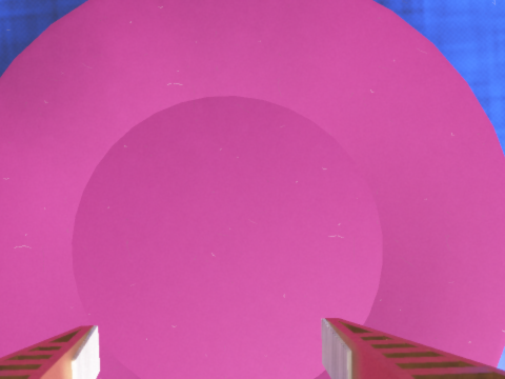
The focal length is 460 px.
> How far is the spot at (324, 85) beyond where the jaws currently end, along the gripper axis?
65 mm.
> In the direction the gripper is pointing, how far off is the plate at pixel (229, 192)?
71 mm.
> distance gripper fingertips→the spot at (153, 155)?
98 mm.
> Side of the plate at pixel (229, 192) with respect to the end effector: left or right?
Right.
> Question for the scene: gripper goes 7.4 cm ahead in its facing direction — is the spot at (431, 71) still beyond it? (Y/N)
N.
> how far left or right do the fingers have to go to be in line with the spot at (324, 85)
Right 52 mm.
